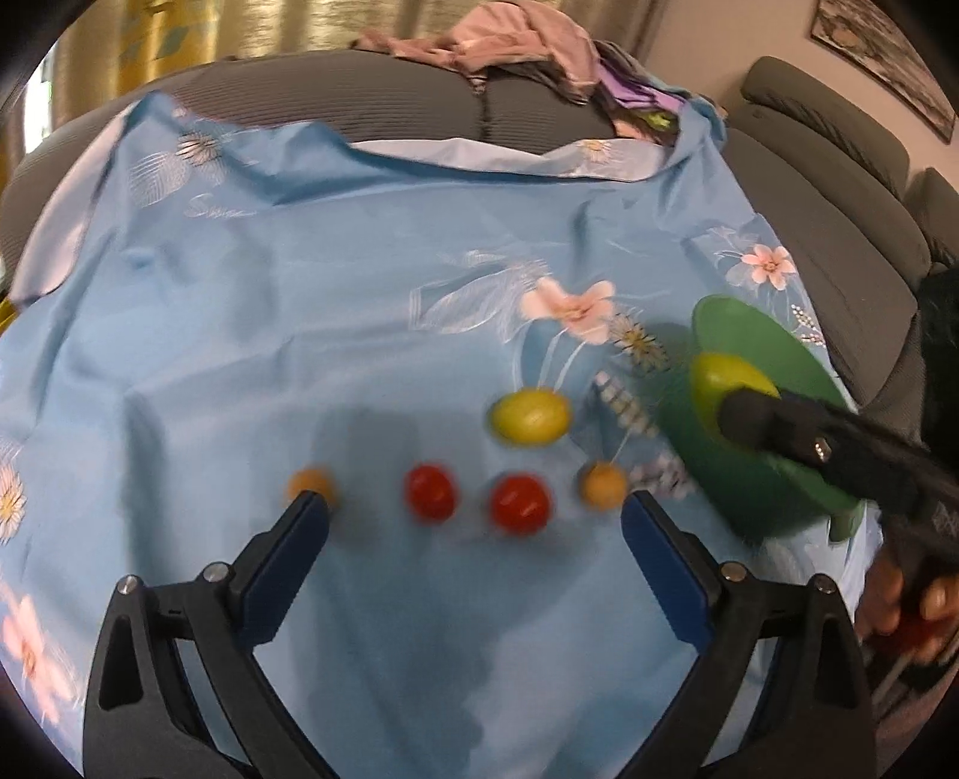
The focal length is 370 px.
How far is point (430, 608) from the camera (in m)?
0.148
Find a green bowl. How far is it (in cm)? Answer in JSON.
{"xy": [767, 496], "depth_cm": 15.3}
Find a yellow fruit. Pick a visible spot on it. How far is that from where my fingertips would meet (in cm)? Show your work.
Where the fingertips would meet: at (480, 487), depth ≈ 13.1 cm
Yellow fruit: at (534, 414), depth ≈ 19.7 cm
Forward = object depth − fingertip depth = 19.7 − 13.1 = 6.6 cm
Right of the fingertips ≈ 2.9 cm
Down from the fingertips ≈ -2.2 cm
Distance = √(forward² + right² + down²) = √(6.6² + 2.9² + (-2.2)²) = 7.5 cm
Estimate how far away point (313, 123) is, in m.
0.294
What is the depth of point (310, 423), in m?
0.193
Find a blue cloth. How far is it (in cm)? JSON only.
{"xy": [271, 304], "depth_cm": 21.7}
